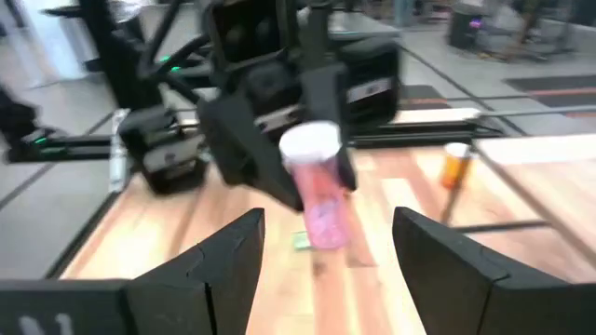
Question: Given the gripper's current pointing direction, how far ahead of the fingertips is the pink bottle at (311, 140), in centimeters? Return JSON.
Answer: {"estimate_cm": 2.9}

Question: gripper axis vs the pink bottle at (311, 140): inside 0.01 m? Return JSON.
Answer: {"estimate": false}

